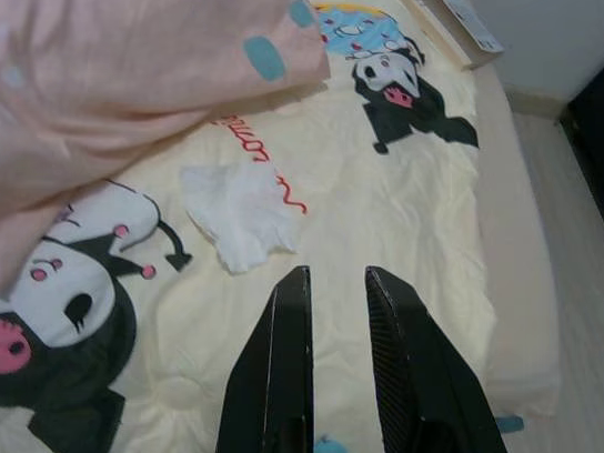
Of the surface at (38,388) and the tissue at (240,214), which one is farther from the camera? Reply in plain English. From the camera's viewpoint, the farther of the tissue at (240,214) and the surface at (38,388) is the tissue at (240,214).
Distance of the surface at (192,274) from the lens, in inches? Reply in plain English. The range from the camera to the surface at (192,274) is 14.7 in.
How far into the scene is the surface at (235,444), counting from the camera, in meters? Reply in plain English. Relative to the camera, the surface at (235,444) sits at a depth of 0.065 m.
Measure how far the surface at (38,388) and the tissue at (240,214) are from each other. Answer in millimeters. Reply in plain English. As the crow flies, the surface at (38,388) to the tissue at (240,214) is 203 mm.
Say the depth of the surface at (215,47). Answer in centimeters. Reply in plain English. The camera is separated from the surface at (215,47) by 41.8 cm.
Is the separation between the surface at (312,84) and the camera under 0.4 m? no
